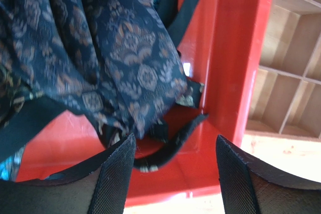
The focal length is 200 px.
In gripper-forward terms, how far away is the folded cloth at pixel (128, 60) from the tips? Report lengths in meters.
0.057 meters
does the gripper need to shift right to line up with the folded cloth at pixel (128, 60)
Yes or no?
no
